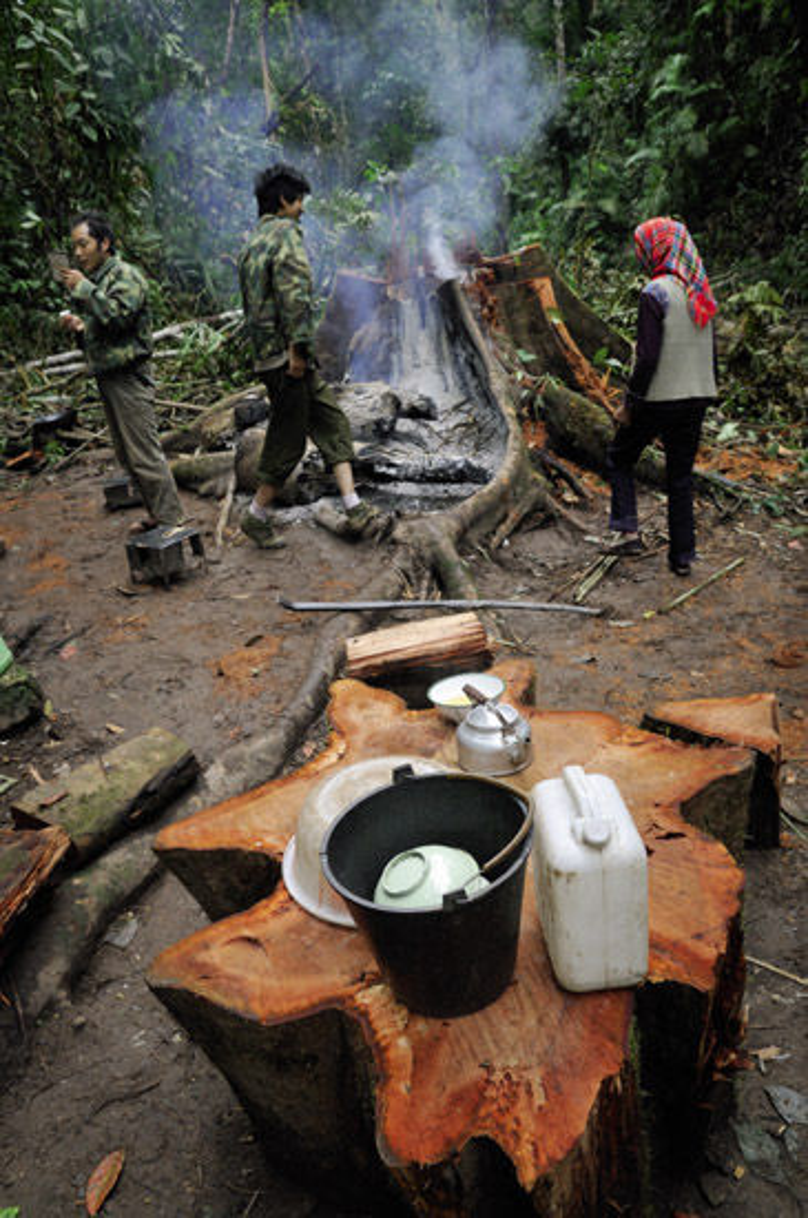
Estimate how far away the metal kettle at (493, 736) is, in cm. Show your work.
Opposite edges: (475, 686), (475, 774)
Actual size ≈ 24.4 cm
Size in the image = 774 - 686 = 88 px
Focal length ≈ 710 px
Distance from the camera = focal length × actual size / size in the image = 710 × 24.4 / 88 = 196.9 cm
